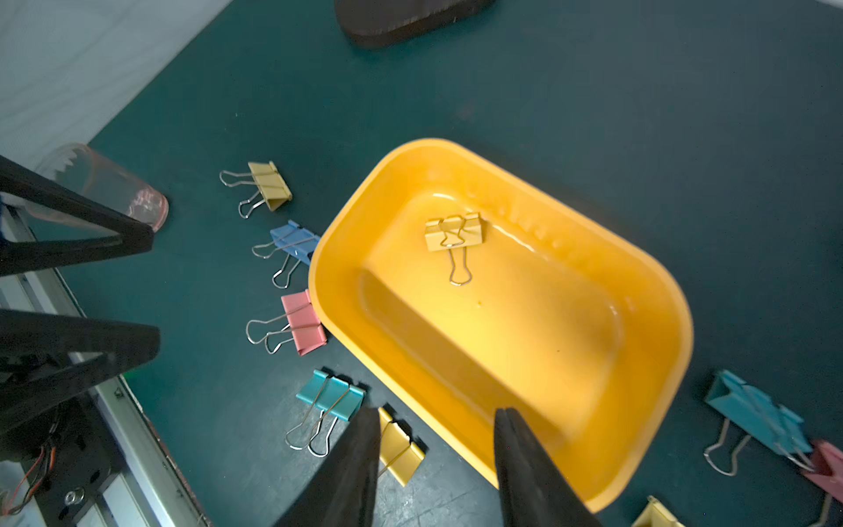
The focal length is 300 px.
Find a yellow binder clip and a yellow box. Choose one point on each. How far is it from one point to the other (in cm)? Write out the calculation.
Yellow binder clip: pixel (264, 176), depth ≈ 32.7 cm
Yellow box: pixel (563, 337), depth ≈ 24.6 cm
Gap in the image plane ≈ 32.8 cm
Depth gap = 32.7 - 24.6 = 8.1 cm
Straight-line distance = sqrt(gap in the image plane^2 + depth gap^2) = sqrt(32.8^2 + 8.1^2) = 33.8 cm
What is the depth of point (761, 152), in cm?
26.6
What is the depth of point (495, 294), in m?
0.263
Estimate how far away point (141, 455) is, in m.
0.269
